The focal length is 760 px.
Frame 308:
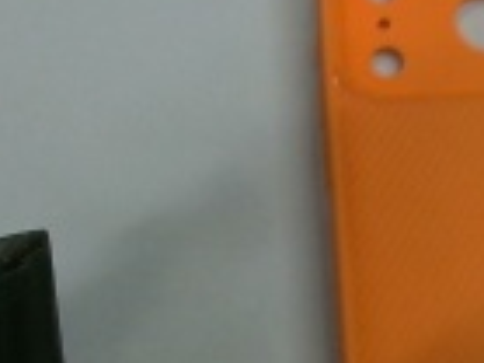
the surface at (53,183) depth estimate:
6.8 in
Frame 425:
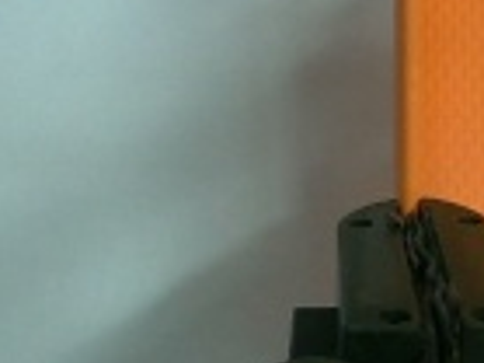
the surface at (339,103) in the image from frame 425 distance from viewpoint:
6.5 in
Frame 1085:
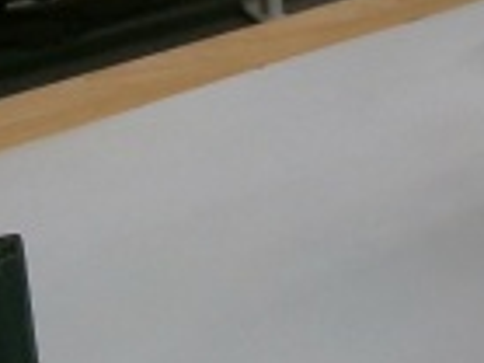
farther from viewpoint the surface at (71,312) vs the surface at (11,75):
the surface at (11,75)
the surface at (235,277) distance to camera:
12.4 in
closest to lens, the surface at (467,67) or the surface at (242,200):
the surface at (242,200)
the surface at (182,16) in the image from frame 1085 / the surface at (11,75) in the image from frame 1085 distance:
19.0 in
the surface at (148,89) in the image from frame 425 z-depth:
6.6 in
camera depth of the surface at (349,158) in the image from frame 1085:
15.0 in
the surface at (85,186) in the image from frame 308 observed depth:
6.7 in
